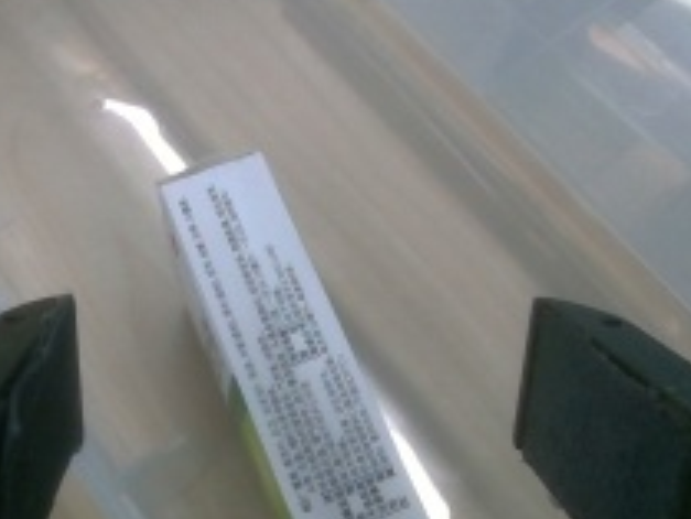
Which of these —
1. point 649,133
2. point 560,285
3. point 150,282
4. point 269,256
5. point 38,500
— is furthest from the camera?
point 649,133

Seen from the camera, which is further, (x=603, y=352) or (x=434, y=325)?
(x=434, y=325)

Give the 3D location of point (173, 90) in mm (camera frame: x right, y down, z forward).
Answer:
(-70, -69, 289)

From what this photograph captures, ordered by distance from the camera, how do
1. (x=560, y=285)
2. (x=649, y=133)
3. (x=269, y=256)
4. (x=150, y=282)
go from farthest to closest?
(x=649, y=133), (x=560, y=285), (x=150, y=282), (x=269, y=256)

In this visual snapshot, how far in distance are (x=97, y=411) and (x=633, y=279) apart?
202 millimetres

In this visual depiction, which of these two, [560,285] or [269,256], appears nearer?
[269,256]

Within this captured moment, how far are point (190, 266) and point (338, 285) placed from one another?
0.351 feet

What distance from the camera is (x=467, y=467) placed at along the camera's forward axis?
0.252m

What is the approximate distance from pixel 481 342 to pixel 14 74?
213 mm

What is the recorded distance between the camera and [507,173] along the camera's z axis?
29.5cm

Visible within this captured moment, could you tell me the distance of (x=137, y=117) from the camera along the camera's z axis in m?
0.283

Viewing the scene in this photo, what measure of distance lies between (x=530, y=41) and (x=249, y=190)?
0.628ft

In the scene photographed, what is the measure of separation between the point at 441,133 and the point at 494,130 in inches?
0.84

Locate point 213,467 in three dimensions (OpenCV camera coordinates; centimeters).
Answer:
(-4.5, 7.1, 23.9)

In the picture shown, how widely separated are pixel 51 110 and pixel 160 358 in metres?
0.113

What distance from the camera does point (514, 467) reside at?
255 millimetres

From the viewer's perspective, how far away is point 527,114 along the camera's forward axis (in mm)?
306

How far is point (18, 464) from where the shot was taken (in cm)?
7.0

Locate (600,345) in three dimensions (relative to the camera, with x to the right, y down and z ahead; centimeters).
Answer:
(2.9, 1.0, 9.0)

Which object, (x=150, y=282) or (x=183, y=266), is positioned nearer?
(x=183, y=266)

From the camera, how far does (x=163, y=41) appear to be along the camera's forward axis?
29.7 centimetres

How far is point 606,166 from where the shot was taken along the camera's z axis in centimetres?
30.2

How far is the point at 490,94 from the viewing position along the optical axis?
307 millimetres
